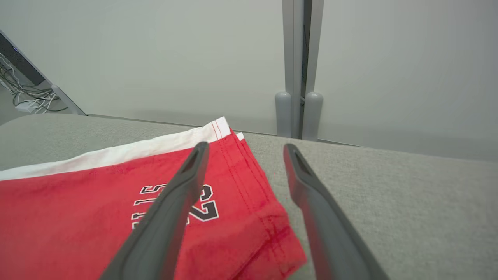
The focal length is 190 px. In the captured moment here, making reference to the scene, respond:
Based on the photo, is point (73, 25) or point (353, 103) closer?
point (353, 103)

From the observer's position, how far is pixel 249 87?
0.466m

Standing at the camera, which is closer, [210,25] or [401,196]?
[401,196]

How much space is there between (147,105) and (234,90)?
365 mm

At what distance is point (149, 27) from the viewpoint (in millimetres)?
435

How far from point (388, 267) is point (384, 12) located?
341 millimetres

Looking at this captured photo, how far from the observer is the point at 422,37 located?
28.6 cm

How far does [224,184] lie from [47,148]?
0.298 metres

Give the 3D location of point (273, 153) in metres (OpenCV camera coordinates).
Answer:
(0.029, 0.019, 0.216)

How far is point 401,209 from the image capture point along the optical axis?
0.491 ft

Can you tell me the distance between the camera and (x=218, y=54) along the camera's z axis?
428 millimetres

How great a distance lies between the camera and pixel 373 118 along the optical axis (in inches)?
16.64

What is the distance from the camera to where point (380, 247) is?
0.431ft

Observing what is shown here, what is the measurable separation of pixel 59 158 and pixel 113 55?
0.410 metres

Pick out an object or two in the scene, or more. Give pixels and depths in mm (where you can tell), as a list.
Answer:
- grey vertical post [299, 66]: 399 mm
- shorts [77, 217]

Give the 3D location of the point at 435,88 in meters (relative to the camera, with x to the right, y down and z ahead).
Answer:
(0.340, -0.090, 0.332)

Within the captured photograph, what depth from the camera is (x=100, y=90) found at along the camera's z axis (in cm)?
70.0
